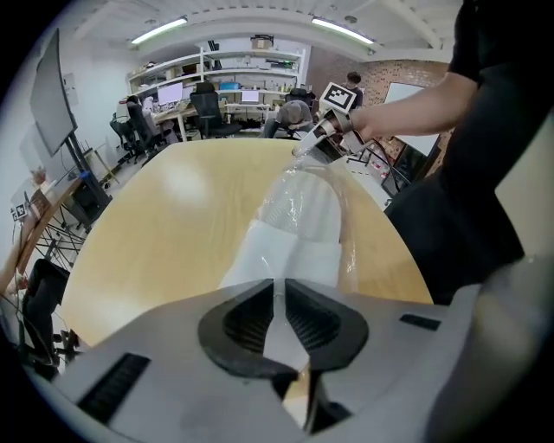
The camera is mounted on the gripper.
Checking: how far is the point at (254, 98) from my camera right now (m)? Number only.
1.959
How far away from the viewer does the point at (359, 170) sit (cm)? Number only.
230.1
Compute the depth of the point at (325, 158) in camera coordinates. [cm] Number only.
31.5
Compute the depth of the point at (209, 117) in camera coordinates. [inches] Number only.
53.0
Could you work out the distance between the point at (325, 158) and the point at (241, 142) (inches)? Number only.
11.4
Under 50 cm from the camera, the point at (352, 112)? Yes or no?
Yes
